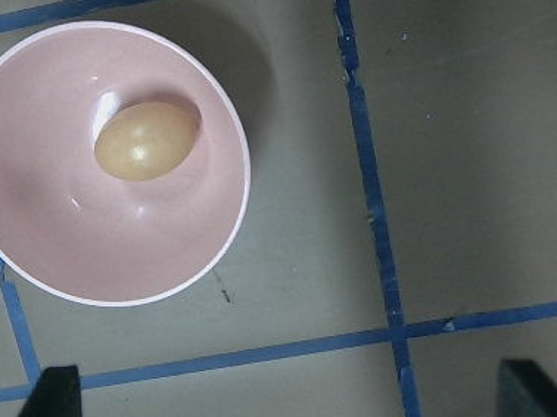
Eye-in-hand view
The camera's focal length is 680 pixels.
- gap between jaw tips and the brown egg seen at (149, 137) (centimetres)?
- around 22.6 centimetres
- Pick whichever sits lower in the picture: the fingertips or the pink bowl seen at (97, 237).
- the fingertips
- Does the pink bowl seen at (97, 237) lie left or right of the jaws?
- left
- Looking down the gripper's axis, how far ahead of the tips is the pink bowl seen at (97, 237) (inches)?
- around 9.3 inches
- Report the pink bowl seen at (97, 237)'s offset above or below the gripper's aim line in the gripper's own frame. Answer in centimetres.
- down: 2.7 centimetres
